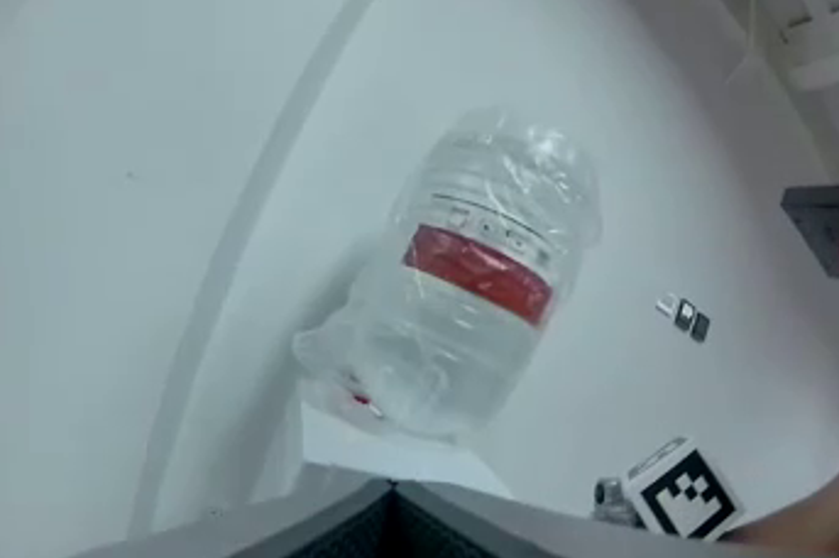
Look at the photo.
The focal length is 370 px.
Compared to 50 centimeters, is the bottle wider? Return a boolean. false
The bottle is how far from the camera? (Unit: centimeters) 44.1
